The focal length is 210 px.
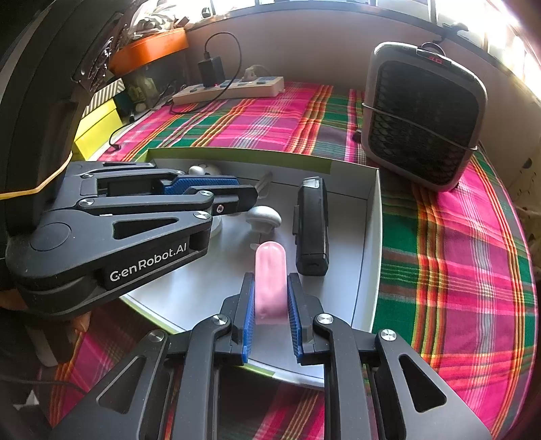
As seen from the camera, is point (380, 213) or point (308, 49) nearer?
point (380, 213)

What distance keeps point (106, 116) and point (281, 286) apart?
55.9 centimetres

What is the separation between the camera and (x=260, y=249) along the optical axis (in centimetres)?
11.8

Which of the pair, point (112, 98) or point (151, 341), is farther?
point (112, 98)

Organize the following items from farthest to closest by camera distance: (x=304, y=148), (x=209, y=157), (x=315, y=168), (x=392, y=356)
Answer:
(x=304, y=148)
(x=209, y=157)
(x=315, y=168)
(x=392, y=356)

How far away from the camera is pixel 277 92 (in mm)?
339

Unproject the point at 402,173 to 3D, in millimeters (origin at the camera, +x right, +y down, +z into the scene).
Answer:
(131, -52, 169)

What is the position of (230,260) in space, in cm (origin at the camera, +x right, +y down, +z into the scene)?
(-2.8, 2.4, 14.7)

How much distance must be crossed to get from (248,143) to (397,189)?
6.72 inches

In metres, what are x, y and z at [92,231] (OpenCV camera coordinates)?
(-0.058, 0.001, 0.050)

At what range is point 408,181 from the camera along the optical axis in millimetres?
172

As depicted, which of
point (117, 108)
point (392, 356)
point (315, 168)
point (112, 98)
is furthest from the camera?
point (117, 108)

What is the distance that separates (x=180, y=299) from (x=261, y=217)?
8.2 cm

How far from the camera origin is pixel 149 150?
0.661 feet

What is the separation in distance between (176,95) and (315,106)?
12.86 inches

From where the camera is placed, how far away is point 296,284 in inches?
4.09

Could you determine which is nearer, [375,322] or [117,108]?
[375,322]

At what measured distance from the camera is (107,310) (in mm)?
129

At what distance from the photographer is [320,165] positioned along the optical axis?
154 mm

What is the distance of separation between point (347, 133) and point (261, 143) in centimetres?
11.1

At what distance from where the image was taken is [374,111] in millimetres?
148

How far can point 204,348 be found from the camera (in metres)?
0.061

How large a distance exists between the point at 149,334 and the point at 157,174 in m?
0.095
